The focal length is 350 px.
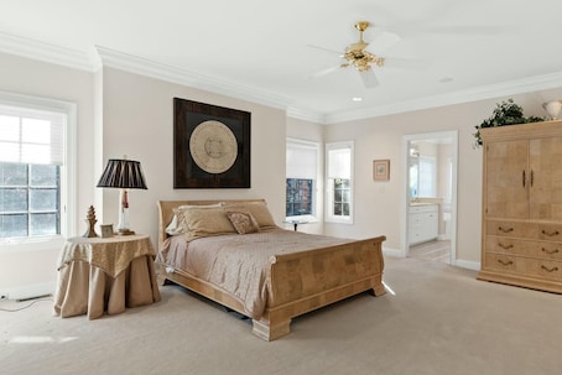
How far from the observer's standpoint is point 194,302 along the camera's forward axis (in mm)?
3698

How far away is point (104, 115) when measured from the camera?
13.8ft

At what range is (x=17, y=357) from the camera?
2600 millimetres

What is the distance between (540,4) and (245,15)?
243 cm

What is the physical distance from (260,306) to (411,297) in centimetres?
186

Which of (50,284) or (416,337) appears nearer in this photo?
(416,337)

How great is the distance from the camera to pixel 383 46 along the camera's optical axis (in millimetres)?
3287

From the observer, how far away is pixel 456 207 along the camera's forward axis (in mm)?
5090

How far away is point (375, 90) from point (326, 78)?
96 centimetres

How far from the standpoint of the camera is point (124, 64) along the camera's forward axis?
14.2ft

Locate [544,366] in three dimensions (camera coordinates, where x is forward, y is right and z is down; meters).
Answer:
(2.14, 1.77, 1.21)

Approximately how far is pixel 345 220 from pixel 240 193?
244 centimetres

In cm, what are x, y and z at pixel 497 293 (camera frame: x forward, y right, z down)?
(372, 247, 122)

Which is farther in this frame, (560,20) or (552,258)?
(552,258)

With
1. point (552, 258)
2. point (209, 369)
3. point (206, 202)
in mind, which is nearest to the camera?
point (209, 369)

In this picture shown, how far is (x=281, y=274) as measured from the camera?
2.90 m

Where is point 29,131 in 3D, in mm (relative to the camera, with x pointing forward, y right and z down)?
(4041, -2638, -580)

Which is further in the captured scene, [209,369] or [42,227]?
[42,227]

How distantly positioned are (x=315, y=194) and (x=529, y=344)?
486 cm

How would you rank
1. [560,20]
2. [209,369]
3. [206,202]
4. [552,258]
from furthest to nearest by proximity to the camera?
1. [206,202]
2. [552,258]
3. [560,20]
4. [209,369]

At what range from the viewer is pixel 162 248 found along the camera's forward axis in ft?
14.2

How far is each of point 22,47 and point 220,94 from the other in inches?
85.5

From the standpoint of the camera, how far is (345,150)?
6.91m
